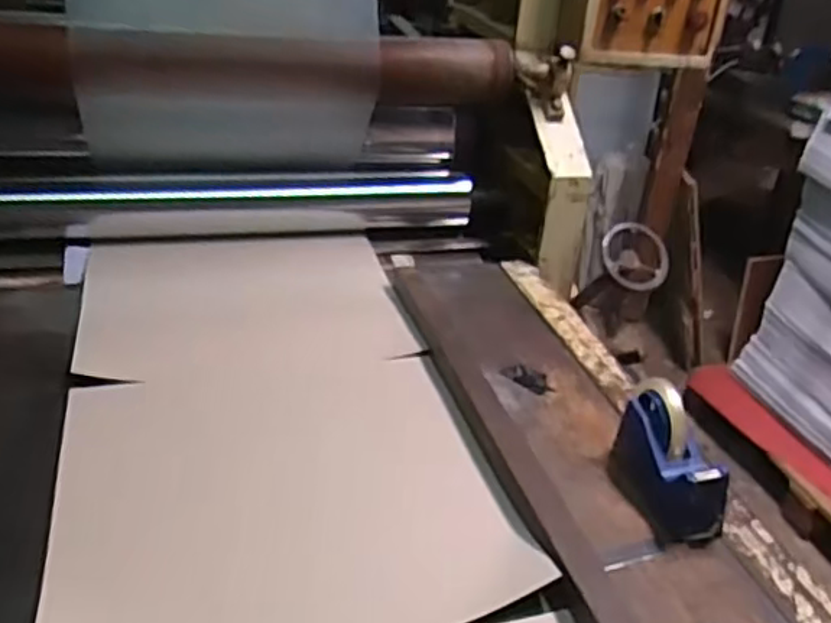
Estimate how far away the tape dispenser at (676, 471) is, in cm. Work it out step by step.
Opposite edges: (631, 394), (719, 535)
Real size ~ 18.7 cm
Size in the image = sqrt((719 - 631)**2 + (535 - 394)**2) = 166 px
Focal length ~ 810 px
Depth = focal length * real size / size in the image = 810 * 18.7 / 166 = 91.2 cm
